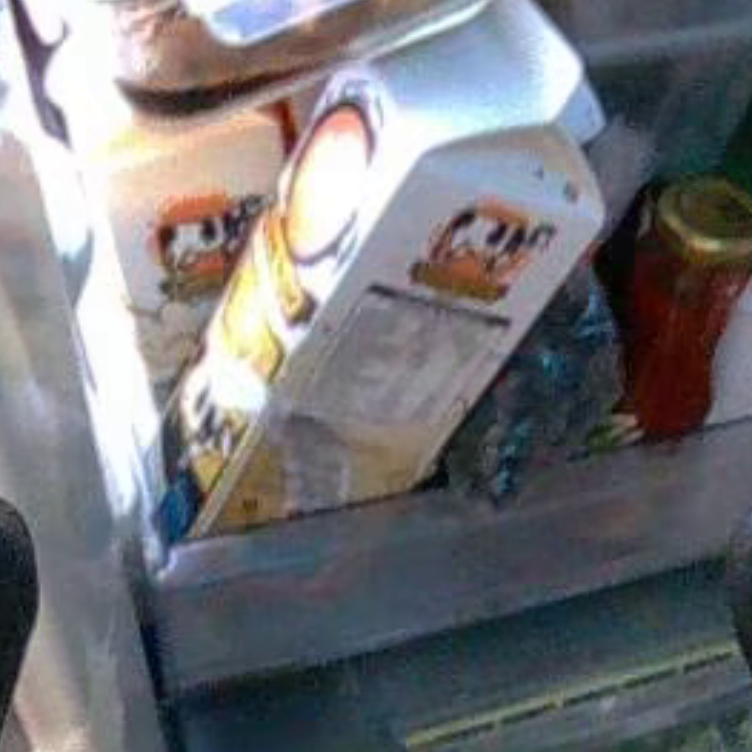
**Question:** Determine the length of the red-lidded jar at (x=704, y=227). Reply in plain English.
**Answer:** Somewhere around 9.3 centimetres.

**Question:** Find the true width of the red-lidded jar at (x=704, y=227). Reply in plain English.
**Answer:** My estimate is 3.5 centimetres.

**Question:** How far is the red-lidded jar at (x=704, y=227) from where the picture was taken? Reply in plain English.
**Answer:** 37.8 centimetres.

